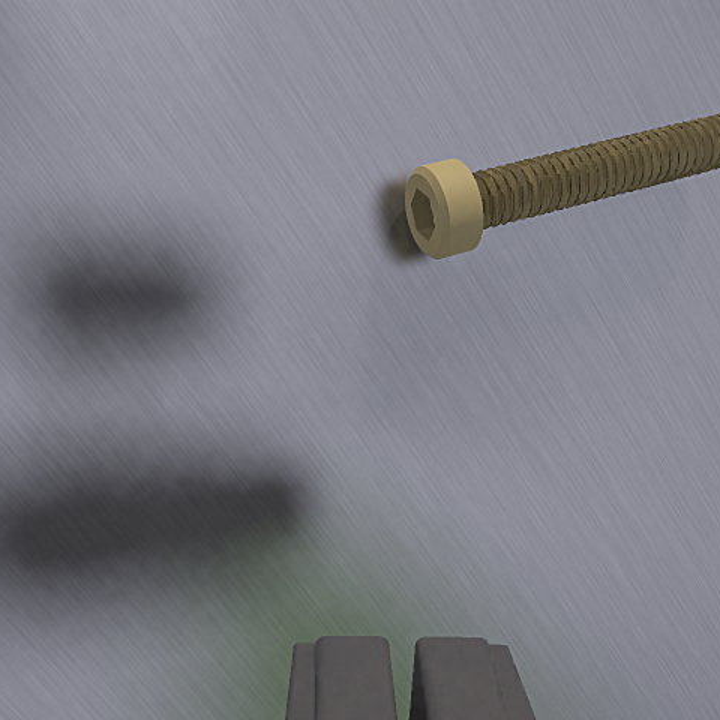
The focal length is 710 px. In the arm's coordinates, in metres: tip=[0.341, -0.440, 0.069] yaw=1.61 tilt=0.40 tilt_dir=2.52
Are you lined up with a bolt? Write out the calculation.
Bolt: pixel (560, 180)
Where the gripper would land: (312, 565)
Offset right in the picture: about 0.040 m
Offset up in the picture: about 0.066 m
Picture right, in the arm's axes = (cos(yaw), sin(yaw)) = (cos(1.61), sin(1.61)) = (-0.039, 0.999)
Picture up, in the arm's axes = (-sin(yaw), cos(yaw)) = (-0.999, -0.039)
Move = offset right * picture right + offset up * picture up = 0.040 * (-0.039, 0.999) + 0.066 * (-0.999, -0.039) = (-0.067, 0.037) m
Goal = tip + move = (0.341, -0.440) + (-0.067, 0.037) = (0.274, -0.403) m
Distance to move = sqrt((-0.067)^2 + 0.037^2) = 0.077 m
Lined up (within 0.02 m)? 0.077 >= 0.02, so no
